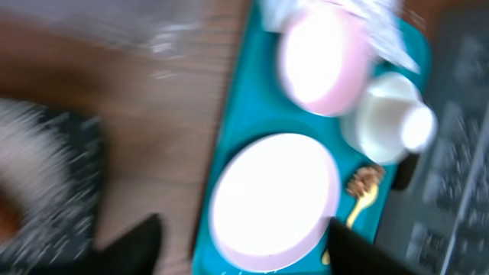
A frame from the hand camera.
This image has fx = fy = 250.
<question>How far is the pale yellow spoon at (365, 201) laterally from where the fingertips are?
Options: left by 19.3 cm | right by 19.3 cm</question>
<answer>right by 19.3 cm</answer>
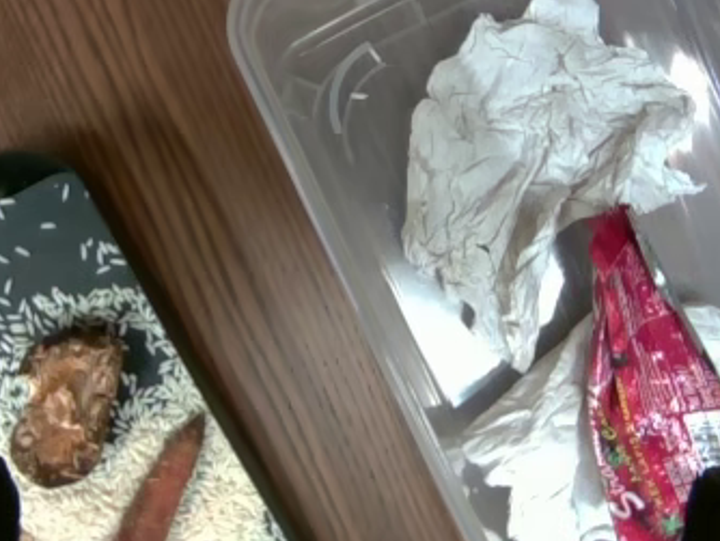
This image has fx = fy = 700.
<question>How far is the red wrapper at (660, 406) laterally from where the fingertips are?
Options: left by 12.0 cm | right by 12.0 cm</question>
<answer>right by 12.0 cm</answer>
